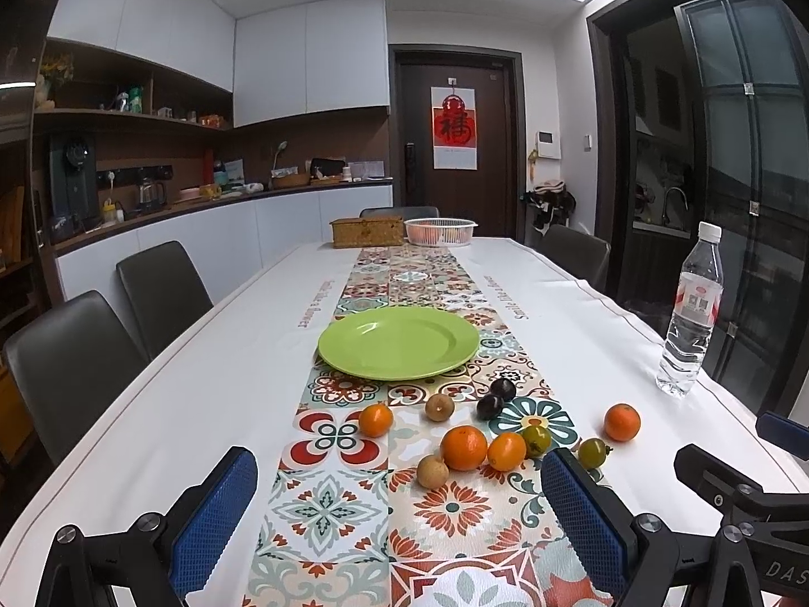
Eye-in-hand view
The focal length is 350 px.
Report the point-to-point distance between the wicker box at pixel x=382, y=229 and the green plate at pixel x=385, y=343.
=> I get 31.5 in.
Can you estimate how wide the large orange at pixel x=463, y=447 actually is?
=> Around 1.5 in, I'd say.
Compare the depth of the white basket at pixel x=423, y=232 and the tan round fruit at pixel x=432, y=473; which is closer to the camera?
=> The tan round fruit is nearer the lens.
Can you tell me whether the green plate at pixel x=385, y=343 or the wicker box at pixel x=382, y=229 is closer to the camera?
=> That would be the green plate.
